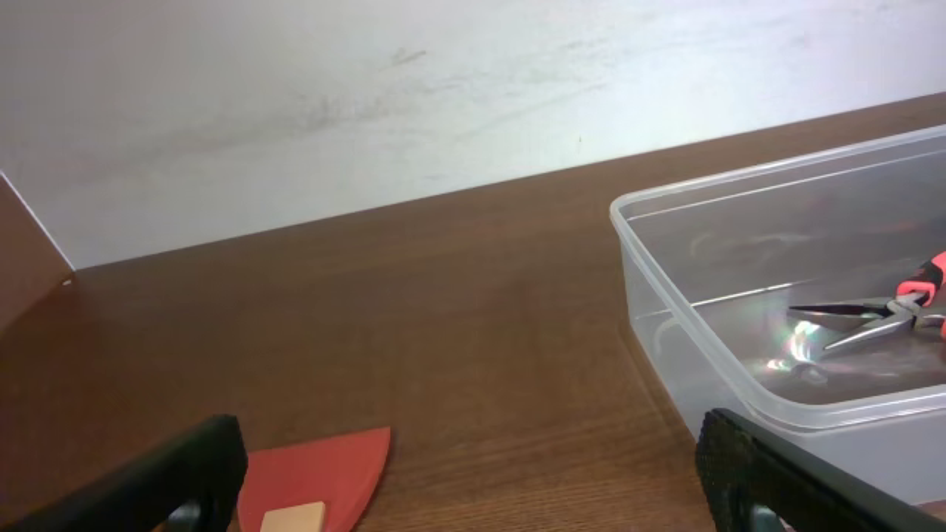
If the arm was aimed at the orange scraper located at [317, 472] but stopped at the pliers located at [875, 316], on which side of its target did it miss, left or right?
right
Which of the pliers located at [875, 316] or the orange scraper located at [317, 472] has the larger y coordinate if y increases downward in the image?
the orange scraper
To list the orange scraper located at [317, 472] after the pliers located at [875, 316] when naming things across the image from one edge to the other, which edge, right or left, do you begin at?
right
